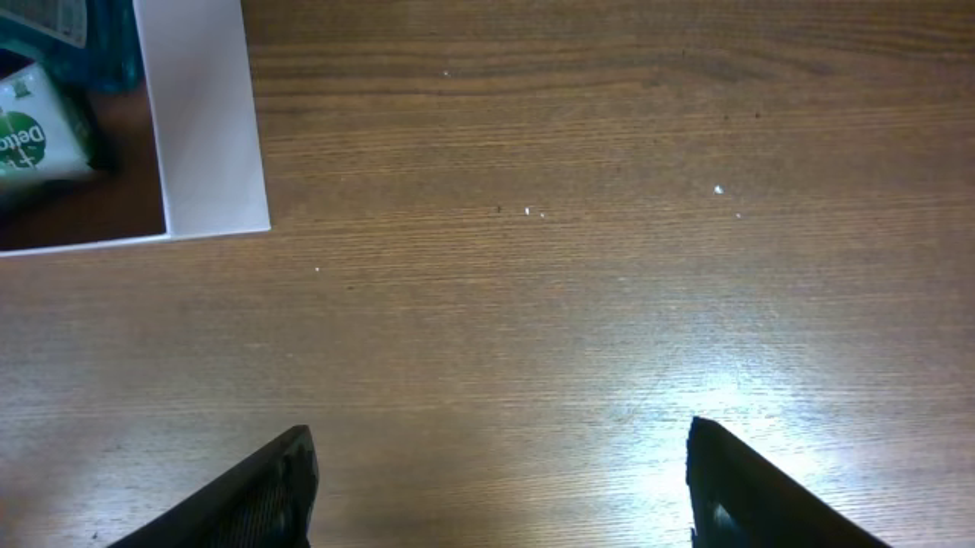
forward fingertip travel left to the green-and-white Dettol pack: 17.9 cm.
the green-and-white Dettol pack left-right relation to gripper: Left.
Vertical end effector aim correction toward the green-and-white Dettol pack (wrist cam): Up.
